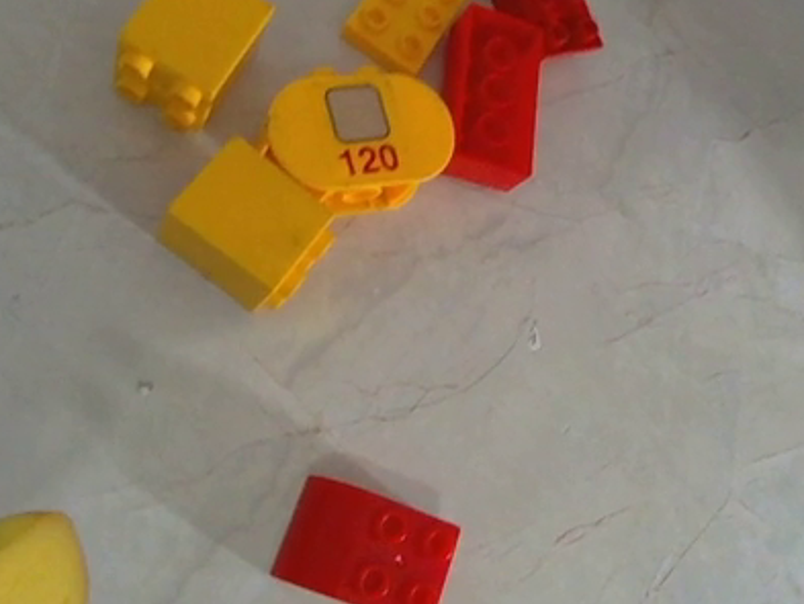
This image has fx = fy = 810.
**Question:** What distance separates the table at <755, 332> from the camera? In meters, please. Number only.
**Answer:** 0.352

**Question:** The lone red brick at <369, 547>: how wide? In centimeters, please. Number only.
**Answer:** 3.1

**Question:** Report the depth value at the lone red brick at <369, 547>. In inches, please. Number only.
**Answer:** 9.4

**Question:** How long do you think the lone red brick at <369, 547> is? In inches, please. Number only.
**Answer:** 2.0

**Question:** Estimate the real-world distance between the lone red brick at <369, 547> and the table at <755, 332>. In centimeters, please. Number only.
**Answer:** 19.9

